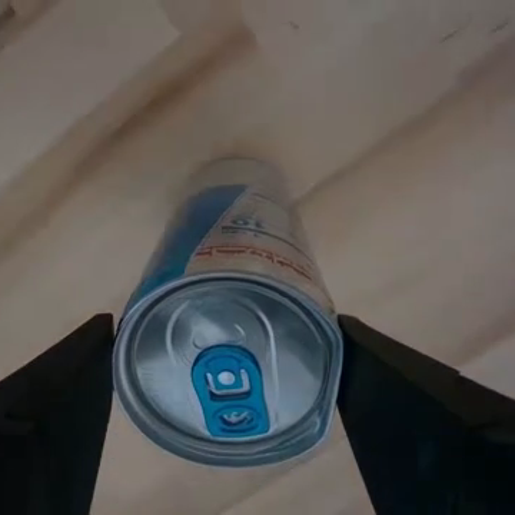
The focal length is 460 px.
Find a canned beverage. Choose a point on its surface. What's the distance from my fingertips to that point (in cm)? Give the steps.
Where the fingertips would meet: at (233, 343), depth ~ 11.0 cm
Canned beverage: at (231, 344), depth ~ 10.1 cm
Ahead = object depth - fingertip depth = 10.1 - 11.0 = -0.9 cm
Right of the fingertips ~ -0.1 cm
Down from the fingertips ~ -0.1 cm
Distance = sqrt(ahead**2 + right**2 + down**2) = sqrt((-0.9)**2 + (-0.1)**2 + (-0.1)**2) = 0.9 cm
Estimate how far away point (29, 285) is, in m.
0.235
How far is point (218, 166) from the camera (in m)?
0.221
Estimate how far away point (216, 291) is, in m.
0.099
